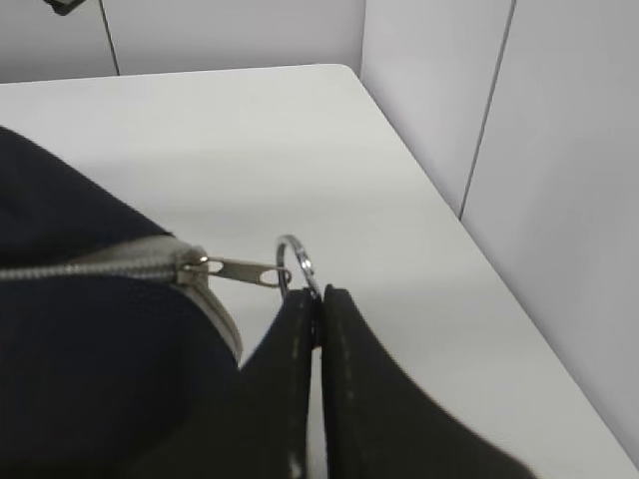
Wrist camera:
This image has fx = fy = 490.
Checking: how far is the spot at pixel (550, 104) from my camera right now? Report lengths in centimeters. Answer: Roughly 33 centimeters.
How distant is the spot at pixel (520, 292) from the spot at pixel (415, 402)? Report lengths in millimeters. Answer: roughly 345 millimeters
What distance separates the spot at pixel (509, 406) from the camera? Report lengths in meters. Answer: The depth is 0.30 meters.
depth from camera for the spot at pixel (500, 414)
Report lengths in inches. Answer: About 12 inches from the camera.
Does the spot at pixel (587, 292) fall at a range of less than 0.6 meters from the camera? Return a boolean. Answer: True
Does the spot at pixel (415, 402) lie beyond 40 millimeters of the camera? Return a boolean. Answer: True
